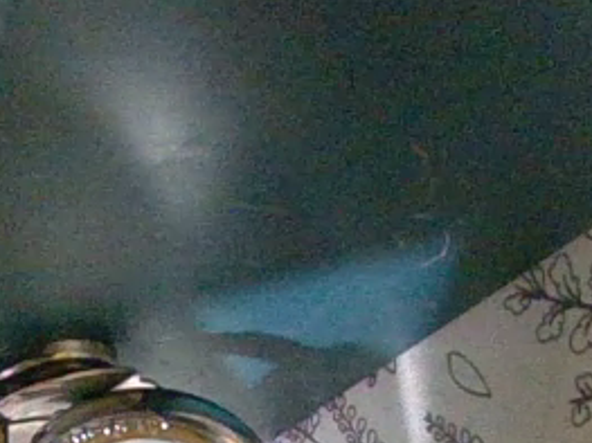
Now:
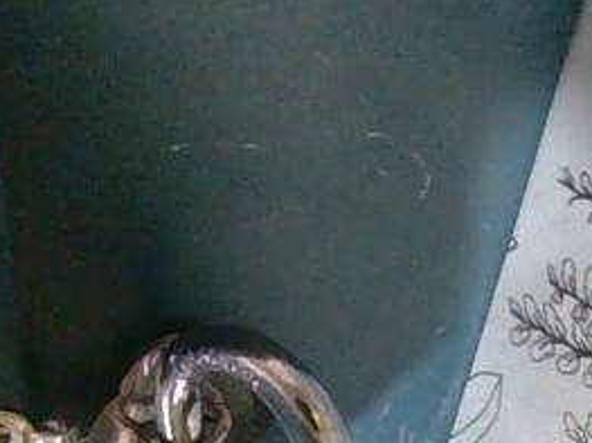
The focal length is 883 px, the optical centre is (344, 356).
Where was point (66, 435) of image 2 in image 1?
moved
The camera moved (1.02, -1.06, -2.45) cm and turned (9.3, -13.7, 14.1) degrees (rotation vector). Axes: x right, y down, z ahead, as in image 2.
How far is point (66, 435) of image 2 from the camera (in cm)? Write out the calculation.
In image 1: it moved, so can't triangulate
Depth ≈ 9.0 cm
